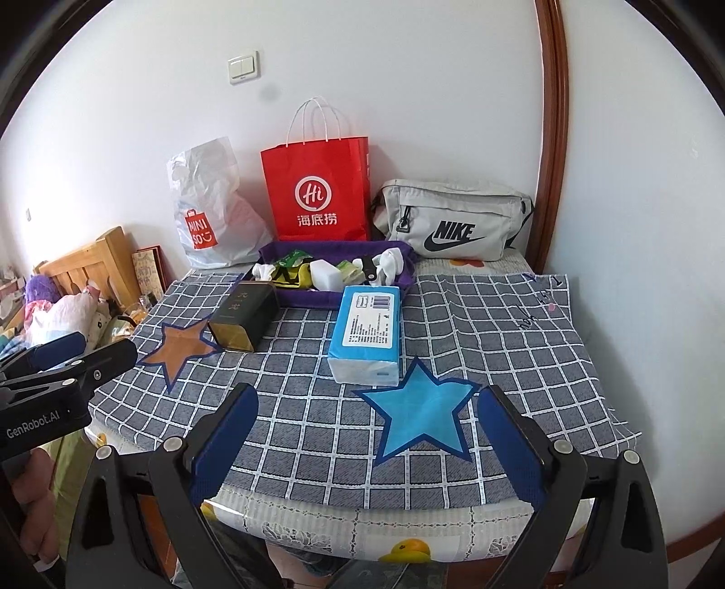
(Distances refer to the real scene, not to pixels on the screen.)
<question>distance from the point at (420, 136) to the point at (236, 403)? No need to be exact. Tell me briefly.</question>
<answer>Close to 71 cm.</answer>
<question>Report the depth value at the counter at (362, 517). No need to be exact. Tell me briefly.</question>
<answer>Somewhere near 23 cm.</answer>
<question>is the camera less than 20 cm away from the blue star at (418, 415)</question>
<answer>No.</answer>
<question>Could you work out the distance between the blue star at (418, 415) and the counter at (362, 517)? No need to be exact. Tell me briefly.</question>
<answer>I'd say 14 cm.</answer>
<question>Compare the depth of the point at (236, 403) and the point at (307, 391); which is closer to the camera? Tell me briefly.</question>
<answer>The point at (236, 403), it seems.</answer>
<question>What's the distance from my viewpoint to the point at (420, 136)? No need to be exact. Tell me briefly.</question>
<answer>It's roughly 60 cm from the lens.</answer>
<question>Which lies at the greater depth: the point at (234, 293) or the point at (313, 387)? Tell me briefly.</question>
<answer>That would be the point at (234, 293).</answer>
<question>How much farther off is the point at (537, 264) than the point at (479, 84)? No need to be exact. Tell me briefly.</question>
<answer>24 cm, approximately.</answer>
